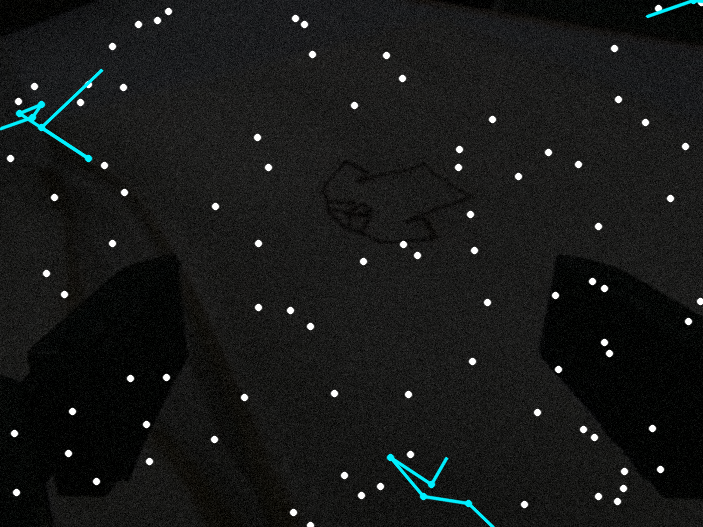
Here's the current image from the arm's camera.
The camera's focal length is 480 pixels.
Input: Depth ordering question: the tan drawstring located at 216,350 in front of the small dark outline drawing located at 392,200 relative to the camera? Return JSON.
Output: {"result": true}
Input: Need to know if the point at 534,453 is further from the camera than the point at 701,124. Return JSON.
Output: {"result": false}
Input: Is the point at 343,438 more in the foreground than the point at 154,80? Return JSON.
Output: {"result": true}
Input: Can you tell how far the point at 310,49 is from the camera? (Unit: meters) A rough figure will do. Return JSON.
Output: {"result_m": 0.34}
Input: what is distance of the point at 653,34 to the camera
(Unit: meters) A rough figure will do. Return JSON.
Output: {"result_m": 1.37}
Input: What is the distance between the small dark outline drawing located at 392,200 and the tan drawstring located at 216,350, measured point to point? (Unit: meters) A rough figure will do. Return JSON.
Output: {"result_m": 0.11}
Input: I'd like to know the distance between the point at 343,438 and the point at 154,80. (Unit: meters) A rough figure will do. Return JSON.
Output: {"result_m": 0.26}
